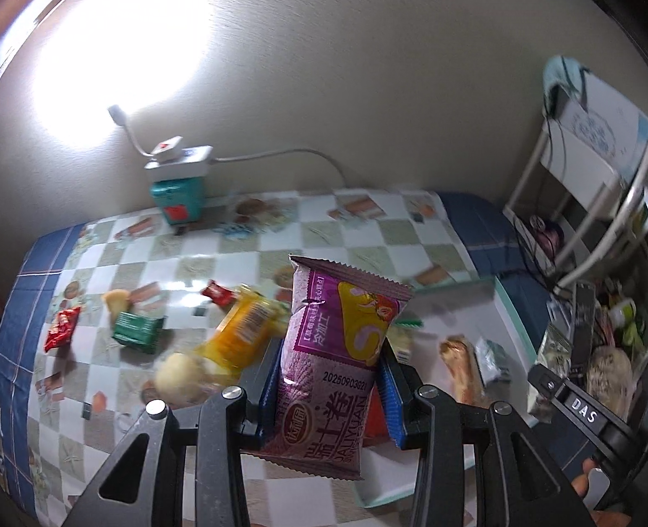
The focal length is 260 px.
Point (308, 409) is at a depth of 8 cm.
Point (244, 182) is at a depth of 45 cm.
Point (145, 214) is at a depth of 43 cm.
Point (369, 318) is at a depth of 10 cm.
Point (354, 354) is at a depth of 9 cm.
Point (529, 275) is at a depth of 39 cm.
